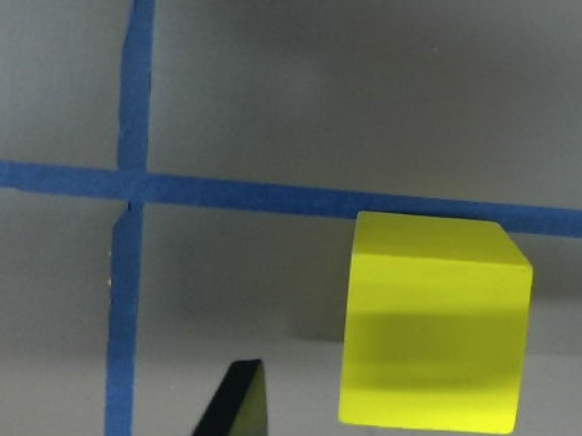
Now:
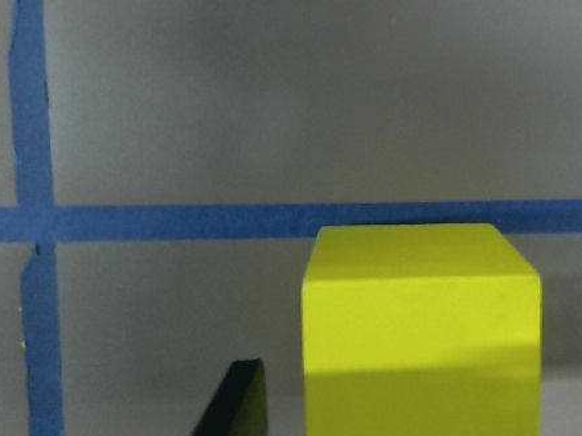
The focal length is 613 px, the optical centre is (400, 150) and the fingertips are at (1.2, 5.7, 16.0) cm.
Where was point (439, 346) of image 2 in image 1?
[450, 311]
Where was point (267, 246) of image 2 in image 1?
[314, 222]
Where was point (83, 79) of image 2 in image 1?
[180, 73]
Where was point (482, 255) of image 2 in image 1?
[488, 246]
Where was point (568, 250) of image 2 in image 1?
[557, 250]
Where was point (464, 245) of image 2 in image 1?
[475, 237]
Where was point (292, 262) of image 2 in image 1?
[334, 238]
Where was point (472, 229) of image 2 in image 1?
[482, 225]
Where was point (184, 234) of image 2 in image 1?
[248, 206]
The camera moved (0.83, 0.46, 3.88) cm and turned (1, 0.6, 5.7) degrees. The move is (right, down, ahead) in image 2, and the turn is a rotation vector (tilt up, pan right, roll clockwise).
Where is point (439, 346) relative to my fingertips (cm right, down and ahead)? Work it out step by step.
Same point in image 1: (450, 311)
Lens distortion: small
With the camera's turn undone = (450, 311) rotated by (-1, -0.6, -5.7) degrees = (460, 317)
Disparity in y = 317 − 346 = -29 px
Pixels from centre = 317 − 150 = 167 px
Depth = (focal length × move down − pixels from centre × move ahead) / disparity = (613 × 0.46 − 167 × 3.88) / (-29) = (281.98 − 647.96) / (-29) = -365.98 / (-29) = 12.6 cm
Right of the camera = (x − centre x) × depth / focal length = (439 − 400) × 12.6 / 613 = 0.8 cm
Down from the camera = (y − centre y) × depth / focal length = (346 − 150) × 12.6 / 613 = 4.0 cm
Offset = (right, down, depth) − fingertips = (0.8, 4.0, 12.6) − (1.2, 5.7, 16.0) = (-0.4, -1.7, -3.4) cm
Between the fingers? no
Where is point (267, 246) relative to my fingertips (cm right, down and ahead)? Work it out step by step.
Same point in image 1: (314, 222)
Lens distortion: small
With the camera's turn undone = (314, 222) rotated by (-1, -0.6, -5.7) degrees = (315, 242)
Disparity in x = 315 − 267 = 48 px
Pixels from centre = 315 − 400 = -85 px
Depth = (focal length × move right − pixels from centre × move ahead) / disparity = (613 × 0.83 − (-85) × 3.88) / 48 = (508.79 − (-329.8)) / 48 = 838.59 / 48 = 17.5 cm
Right of the camera = (x − centre x) × depth / focal length = (267 − 400) × 17.5 / 613 = -3.8 cm
Down from the camera = (y − centre y) × depth / focal length = (246 − 150) × 17.5 / 613 = 2.7 cm
Offset = (right, down, depth) − fingertips = (-3.8, 2.7, 17.5) − (1.2, 5.7, 16.0) = (-5.0, -3.0, 1.5) cm
Between the fingers? no
